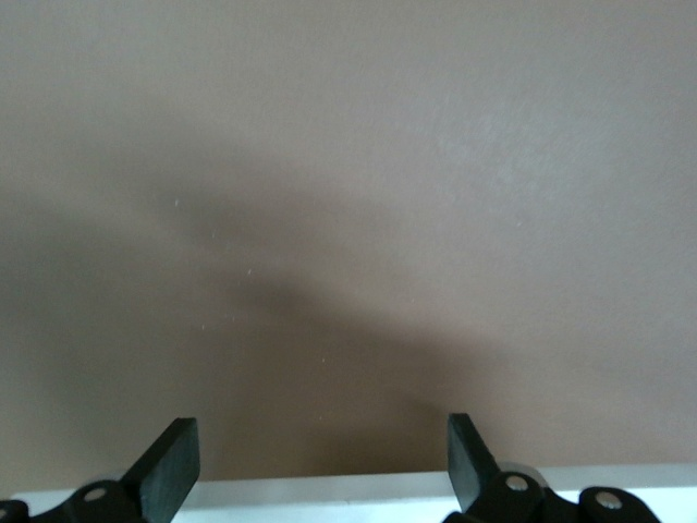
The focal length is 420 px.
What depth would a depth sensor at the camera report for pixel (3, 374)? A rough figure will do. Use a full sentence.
Pixel (3, 374) appears at a camera distance of 30 cm.

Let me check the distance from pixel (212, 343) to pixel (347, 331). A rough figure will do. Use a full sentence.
The distance from pixel (212, 343) to pixel (347, 331) is 9 cm.

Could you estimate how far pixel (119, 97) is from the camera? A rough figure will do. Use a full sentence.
The depth at pixel (119, 97) is 26 cm.

